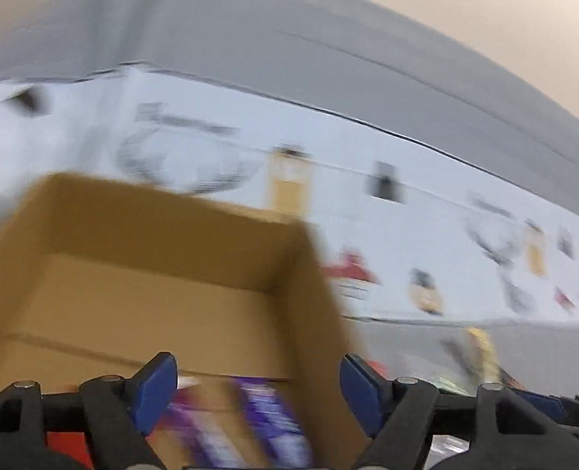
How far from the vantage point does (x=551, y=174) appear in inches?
32.24

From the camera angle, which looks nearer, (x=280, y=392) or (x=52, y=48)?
(x=280, y=392)

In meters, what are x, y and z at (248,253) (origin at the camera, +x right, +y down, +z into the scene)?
(-0.045, 0.020, 0.426)

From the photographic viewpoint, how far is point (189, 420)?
0.894 feet

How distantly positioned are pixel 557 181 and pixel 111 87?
99.7cm

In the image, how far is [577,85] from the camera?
868 mm

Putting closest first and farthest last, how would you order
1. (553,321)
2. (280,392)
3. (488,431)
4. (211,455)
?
(488,431), (211,455), (280,392), (553,321)

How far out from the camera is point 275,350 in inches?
15.09

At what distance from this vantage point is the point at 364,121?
2.067ft

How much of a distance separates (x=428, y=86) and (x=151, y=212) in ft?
1.875

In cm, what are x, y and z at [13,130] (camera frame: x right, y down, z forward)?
(-30.2, -12.4, 34.6)

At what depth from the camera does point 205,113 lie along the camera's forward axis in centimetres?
52.2

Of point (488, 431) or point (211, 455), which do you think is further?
point (211, 455)

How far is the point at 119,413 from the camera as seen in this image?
0.074 m

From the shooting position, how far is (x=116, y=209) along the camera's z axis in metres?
0.373

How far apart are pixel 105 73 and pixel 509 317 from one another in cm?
78.9

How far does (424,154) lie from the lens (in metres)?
0.676

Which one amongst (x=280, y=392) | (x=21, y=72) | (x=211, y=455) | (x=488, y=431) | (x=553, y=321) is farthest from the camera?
(x=553, y=321)

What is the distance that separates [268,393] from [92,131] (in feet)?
1.281

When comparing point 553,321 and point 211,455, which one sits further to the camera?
point 553,321

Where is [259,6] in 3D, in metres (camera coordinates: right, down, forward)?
(-0.044, -0.385, 0.575)

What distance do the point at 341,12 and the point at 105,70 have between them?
0.417m

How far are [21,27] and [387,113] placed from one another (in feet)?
2.099
